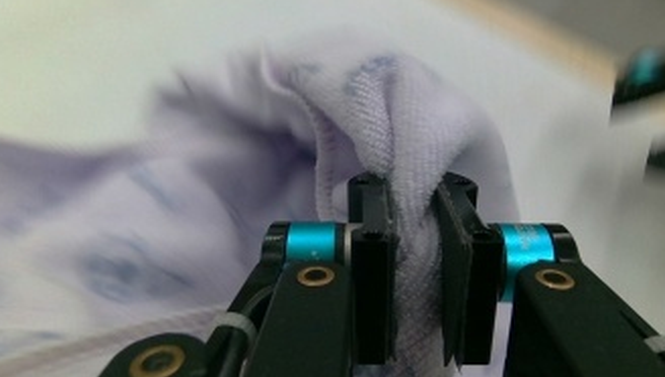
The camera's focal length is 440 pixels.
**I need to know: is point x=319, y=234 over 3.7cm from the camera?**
Yep

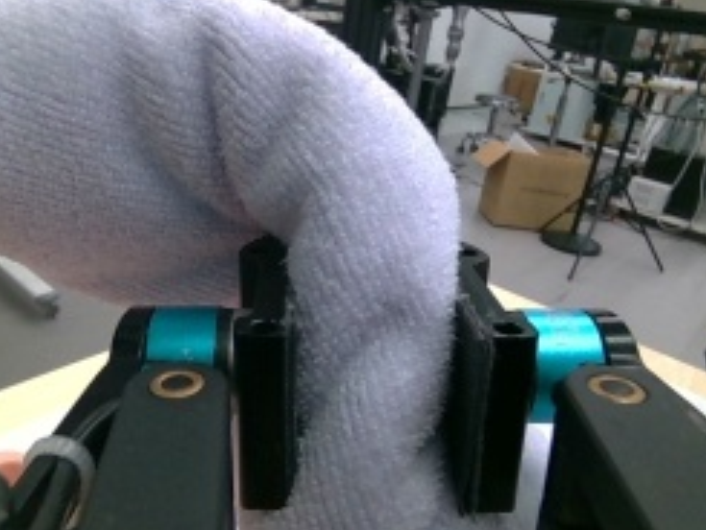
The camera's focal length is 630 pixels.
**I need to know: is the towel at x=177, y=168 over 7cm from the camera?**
Yep

